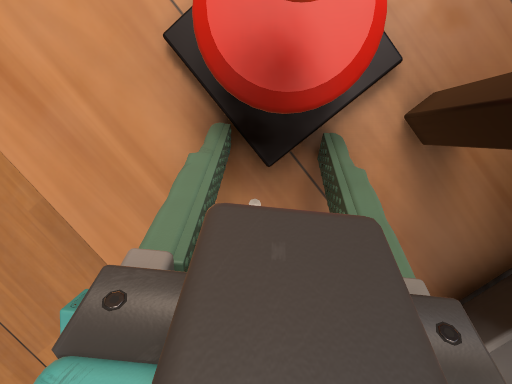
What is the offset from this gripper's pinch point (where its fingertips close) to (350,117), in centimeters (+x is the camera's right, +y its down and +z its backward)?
(4.4, -1.4, -0.1)

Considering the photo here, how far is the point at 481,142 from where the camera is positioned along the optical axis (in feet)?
0.389

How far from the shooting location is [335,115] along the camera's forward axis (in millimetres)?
167

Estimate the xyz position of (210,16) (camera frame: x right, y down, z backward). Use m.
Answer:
(-0.016, -0.064, -0.104)

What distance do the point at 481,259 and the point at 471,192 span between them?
4.4cm

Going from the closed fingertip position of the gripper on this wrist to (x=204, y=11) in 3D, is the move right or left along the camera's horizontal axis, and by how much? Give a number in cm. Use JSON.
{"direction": "left", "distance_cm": 3.0}

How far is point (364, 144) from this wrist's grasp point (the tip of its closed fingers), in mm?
53

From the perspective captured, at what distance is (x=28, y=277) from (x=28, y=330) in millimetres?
219

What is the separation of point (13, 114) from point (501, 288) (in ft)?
1.022

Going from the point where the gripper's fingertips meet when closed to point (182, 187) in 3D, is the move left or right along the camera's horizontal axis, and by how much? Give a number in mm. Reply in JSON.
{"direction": "left", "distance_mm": 39}

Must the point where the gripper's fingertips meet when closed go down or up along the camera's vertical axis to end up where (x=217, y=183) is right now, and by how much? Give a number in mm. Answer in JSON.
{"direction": "down", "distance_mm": 25}

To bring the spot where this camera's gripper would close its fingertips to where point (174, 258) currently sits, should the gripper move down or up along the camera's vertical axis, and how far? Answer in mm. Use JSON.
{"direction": "down", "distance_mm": 48}

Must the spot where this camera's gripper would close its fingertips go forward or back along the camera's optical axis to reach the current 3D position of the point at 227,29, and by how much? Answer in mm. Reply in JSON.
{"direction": "back", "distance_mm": 61}

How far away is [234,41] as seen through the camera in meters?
0.105

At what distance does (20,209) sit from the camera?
3.251 ft

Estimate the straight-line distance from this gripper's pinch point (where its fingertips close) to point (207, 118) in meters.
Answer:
0.042

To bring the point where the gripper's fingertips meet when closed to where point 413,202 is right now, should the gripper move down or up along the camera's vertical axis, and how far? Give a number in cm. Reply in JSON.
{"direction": "down", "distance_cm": 3.5}

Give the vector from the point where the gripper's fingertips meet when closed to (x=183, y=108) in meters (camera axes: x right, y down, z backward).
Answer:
(-0.054, -0.020, -0.003)

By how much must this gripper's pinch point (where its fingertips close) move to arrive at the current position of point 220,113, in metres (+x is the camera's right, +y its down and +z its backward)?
(-0.032, -0.017, -0.003)

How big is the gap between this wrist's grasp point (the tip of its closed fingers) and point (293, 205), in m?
0.041
